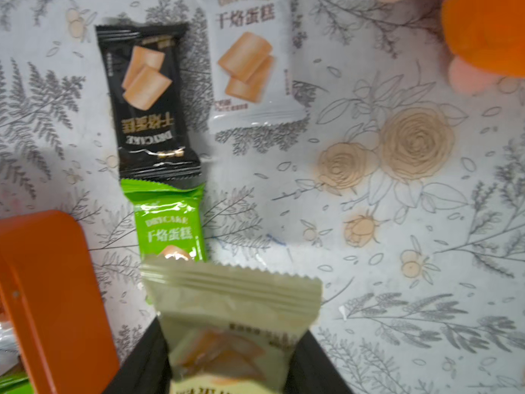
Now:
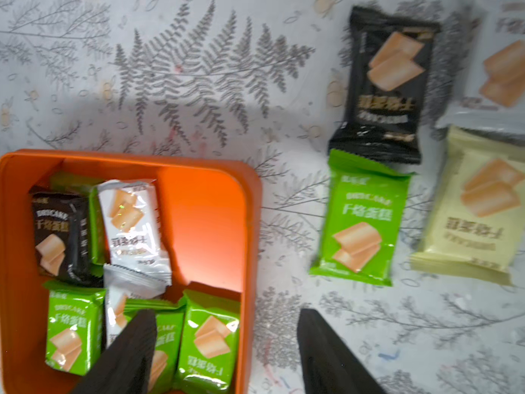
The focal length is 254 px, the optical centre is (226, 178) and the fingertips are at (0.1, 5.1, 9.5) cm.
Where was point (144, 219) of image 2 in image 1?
out of view
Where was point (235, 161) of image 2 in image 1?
[46, 212]
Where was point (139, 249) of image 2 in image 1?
out of view
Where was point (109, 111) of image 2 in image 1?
out of view
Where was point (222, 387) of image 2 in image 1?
out of view
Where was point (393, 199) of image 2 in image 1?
[188, 215]
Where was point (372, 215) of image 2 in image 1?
[175, 236]
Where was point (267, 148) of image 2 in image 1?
[75, 189]
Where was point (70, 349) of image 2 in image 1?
out of view
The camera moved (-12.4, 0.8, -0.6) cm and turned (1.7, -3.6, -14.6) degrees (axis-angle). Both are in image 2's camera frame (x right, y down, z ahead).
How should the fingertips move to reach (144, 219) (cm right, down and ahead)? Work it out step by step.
Match in image 1: out of view, so can't triangulate
Estimated depth ≈ 19.8 cm
Right of the camera ≈ -6.4 cm
Down from the camera ≈ 3.0 cm
From the fingertips = (right, down, depth) − fingertips = (-6.4, 3.0, 19.8) − (0.1, 5.1, 9.5) = (-6.5, -2.1, 10.3) cm
Would the fingertips close on that exact spot? no
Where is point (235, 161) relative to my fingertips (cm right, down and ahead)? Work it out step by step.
Match in image 1: (46, 212)
Lens distortion: small
Corrected for the turn = (46, 212) rotated by (-1.7, 3.6, 14.6) degrees = (65, 175)
Parallax in x = 65 − 235 = -170 px
Pixels from centre = 65 − 226 = -161 px
Depth = (focal length × move right − pixels from centre × move ahead) ÷ parallax = (254 × (-12.4) − (-161) × (-0.6)) ÷ (-170) = (-3149.6 − 96.6) ÷ (-170) = -3246.2 ÷ (-170) = 19.1 cm
Right of the camera = (x − centre x) × depth ÷ focal length = (235 − 226) × 19.1 ÷ 254 = 0.7 cm
Down from the camera = (y − centre y) × depth ÷ focal length = (161 − 178) × 19.1 ÷ 254 = -1.3 cm
From the fingertips = (right, down, depth) − fingertips = (0.7, -1.3, 19.1) − (0.1, 5.1, 9.5) = (0.6, -6.4, 9.6) cm
Would the fingertips close on that exact spot? no
